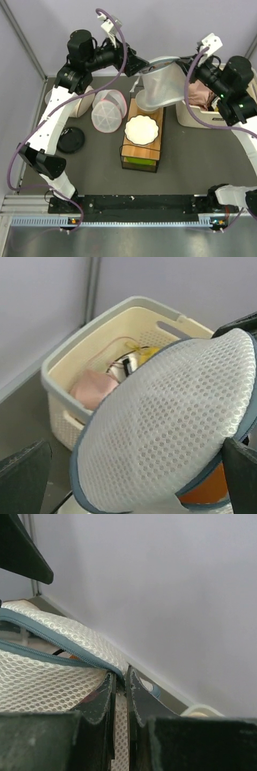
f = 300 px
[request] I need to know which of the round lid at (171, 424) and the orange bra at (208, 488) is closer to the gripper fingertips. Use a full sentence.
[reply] Of the round lid at (171, 424) and the orange bra at (208, 488), the one the claw is nearest to is the round lid.
